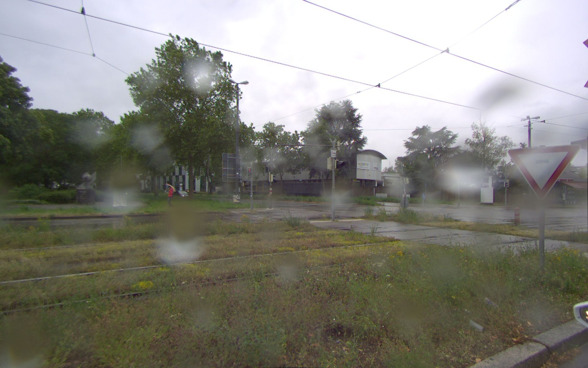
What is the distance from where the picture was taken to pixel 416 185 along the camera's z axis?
53.4 meters

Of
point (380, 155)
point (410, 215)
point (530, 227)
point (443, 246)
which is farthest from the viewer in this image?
point (380, 155)

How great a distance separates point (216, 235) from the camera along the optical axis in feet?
29.5

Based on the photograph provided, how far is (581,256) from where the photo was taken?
539 cm

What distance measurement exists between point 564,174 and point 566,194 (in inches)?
239

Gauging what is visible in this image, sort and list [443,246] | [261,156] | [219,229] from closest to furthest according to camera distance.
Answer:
[443,246] < [219,229] < [261,156]

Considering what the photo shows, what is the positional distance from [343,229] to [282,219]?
8.26 feet

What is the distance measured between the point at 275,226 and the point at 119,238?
4.96m

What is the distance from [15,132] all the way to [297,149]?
141 ft

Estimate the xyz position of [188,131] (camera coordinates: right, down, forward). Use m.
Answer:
(-11.88, -5.83, 33.32)

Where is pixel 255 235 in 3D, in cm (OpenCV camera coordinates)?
(-122, 142, 897)

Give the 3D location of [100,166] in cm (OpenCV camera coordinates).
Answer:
(-3130, -300, 4814)

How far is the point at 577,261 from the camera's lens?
17.6ft

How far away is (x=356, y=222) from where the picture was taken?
13.1 metres

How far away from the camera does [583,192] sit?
50797 millimetres

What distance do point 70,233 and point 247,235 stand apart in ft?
15.8

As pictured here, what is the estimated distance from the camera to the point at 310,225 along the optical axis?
37.5 feet

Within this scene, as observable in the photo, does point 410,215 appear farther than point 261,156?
No

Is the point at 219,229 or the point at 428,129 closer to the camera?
the point at 219,229

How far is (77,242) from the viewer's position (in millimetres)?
7843

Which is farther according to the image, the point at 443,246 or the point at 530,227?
the point at 530,227

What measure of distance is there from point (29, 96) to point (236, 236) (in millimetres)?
25398

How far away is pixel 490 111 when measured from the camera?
4.64 m
